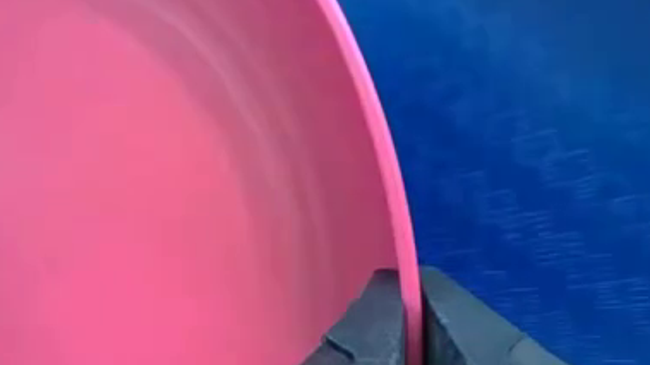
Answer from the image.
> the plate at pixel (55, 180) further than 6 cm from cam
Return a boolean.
True
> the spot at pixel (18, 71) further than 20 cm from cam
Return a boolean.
False
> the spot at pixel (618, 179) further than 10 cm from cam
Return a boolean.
True
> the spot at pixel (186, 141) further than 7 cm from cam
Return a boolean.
True
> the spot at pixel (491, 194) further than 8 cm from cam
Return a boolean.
True
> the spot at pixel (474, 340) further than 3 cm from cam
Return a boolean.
True
